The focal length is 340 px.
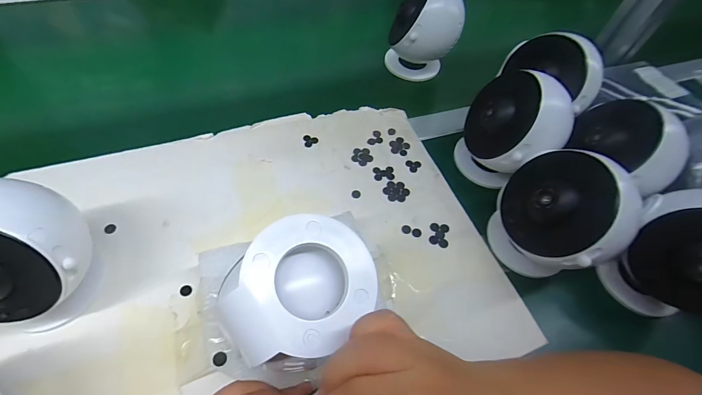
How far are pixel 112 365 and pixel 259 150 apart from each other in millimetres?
251

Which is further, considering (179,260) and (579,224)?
(179,260)

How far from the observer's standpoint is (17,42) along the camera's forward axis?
2.811 feet

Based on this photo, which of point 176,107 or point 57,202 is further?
point 176,107

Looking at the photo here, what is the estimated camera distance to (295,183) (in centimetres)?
39.8

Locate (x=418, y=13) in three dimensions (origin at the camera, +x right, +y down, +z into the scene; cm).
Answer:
(8.7, -23.6, 44.3)

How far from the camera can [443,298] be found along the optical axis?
1.133ft

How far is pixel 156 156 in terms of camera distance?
0.390m

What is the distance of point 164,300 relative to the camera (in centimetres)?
31.2

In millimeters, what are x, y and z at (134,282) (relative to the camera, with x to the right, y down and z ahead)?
(-204, 80, 320)

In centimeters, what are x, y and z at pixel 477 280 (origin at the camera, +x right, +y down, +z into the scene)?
(12.9, 8.5, 35.2)

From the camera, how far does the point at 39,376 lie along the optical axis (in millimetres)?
270

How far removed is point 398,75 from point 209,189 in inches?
13.07

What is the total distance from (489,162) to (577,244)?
123 millimetres

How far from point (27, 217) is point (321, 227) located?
20.7 centimetres

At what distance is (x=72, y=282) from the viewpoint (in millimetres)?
261

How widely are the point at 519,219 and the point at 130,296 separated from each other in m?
0.369

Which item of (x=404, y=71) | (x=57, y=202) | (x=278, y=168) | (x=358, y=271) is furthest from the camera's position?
(x=404, y=71)

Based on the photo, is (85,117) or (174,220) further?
(85,117)

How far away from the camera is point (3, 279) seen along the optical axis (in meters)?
0.239

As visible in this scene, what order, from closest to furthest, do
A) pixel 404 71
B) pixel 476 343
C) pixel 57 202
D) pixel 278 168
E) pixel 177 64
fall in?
pixel 57 202, pixel 476 343, pixel 278 168, pixel 404 71, pixel 177 64

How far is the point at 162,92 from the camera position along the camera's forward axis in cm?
115.3

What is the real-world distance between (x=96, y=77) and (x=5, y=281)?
1050mm
